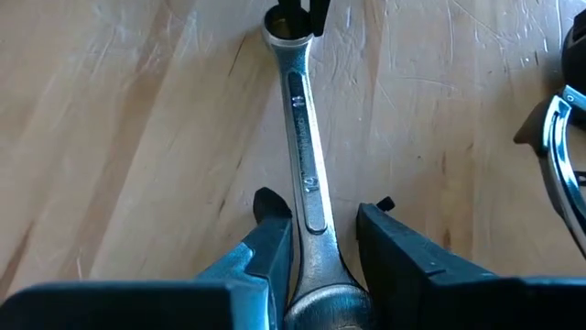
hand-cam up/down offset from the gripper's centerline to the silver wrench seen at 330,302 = Down 0.2 inches
